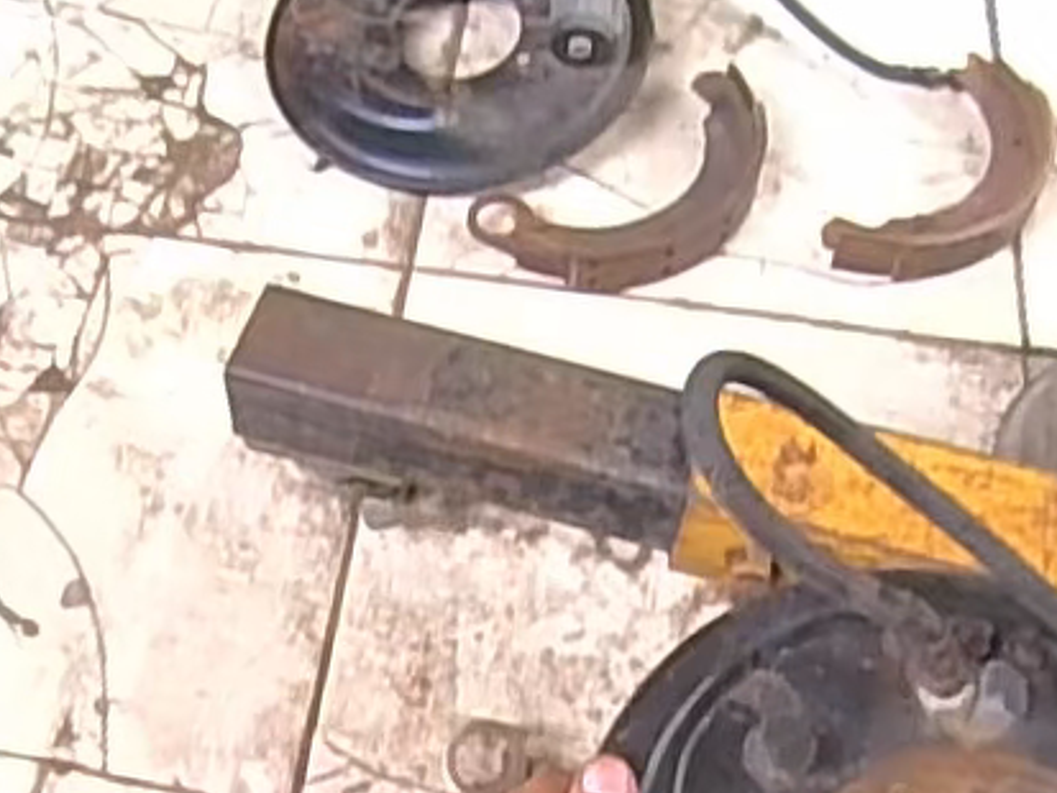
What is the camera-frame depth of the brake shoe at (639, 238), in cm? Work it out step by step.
Opposite edges: (479, 241), (749, 86)
Actual size across the view ≈ 21.3 cm
Size in the image = √((749 - 479)² + (241 - 86)²) = 311 px
Focal length ≈ 1470 px
Depth = focal length × actual size / size in the image = 1470 × 21.3 / 311 = 100.7 cm
